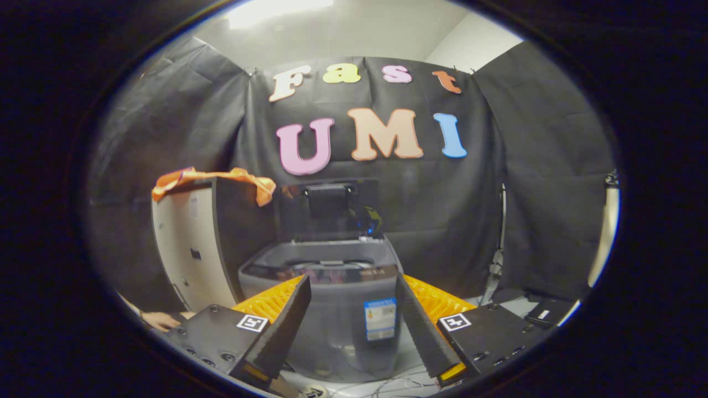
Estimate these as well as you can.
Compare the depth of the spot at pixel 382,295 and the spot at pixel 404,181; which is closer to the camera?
the spot at pixel 382,295
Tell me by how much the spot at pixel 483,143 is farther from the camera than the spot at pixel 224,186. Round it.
48cm
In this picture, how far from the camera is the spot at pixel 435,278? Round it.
79cm
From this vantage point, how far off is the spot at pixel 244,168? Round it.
78cm
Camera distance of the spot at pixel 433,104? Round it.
77cm
